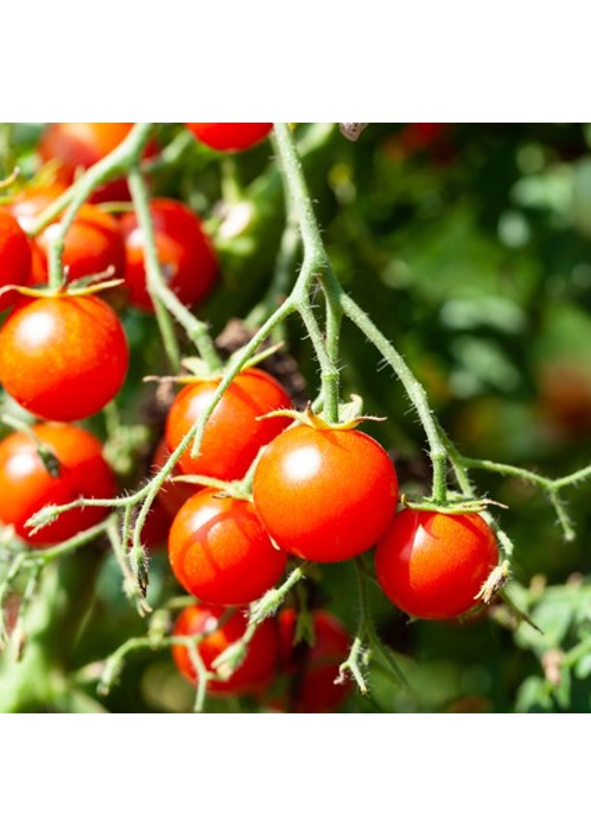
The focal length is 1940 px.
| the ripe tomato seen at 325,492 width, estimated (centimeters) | 2.8 |
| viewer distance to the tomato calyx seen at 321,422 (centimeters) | 38.2 |
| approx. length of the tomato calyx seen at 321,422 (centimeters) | 2.5 |
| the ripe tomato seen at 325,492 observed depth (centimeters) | 37.4 |
